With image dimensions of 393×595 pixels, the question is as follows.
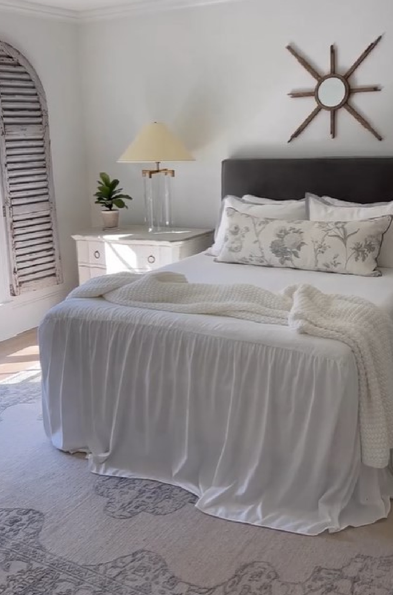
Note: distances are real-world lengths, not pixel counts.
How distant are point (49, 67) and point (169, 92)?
3.04 ft

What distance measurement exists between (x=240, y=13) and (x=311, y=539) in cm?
343

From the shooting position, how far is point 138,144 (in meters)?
4.44

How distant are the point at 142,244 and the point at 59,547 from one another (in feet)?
8.30

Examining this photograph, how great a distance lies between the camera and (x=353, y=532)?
239 centimetres

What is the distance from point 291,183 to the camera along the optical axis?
14.1ft

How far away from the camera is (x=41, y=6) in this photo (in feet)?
15.0

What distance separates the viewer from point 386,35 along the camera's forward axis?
3.92 metres

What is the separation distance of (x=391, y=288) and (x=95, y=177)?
2.95 meters

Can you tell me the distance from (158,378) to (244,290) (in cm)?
56

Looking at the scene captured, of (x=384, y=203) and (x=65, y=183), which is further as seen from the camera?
(x=65, y=183)

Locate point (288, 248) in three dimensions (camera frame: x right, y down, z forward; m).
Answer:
(0.51, -0.27, 3.62)

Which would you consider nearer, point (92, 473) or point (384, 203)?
point (92, 473)

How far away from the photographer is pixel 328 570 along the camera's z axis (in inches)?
86.1

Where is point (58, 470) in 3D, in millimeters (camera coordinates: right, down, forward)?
(-614, 772, 2900)

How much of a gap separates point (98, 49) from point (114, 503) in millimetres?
3650

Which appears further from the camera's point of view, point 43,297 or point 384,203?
point 43,297

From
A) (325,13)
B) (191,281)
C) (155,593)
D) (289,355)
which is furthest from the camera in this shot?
(325,13)

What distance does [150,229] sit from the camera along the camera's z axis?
15.8ft

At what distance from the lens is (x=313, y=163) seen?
4.20m

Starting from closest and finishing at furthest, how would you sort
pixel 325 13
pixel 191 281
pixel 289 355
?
pixel 289 355 → pixel 191 281 → pixel 325 13

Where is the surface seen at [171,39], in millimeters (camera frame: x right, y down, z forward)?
(-180, -1856, 4651)

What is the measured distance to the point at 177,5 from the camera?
453 cm
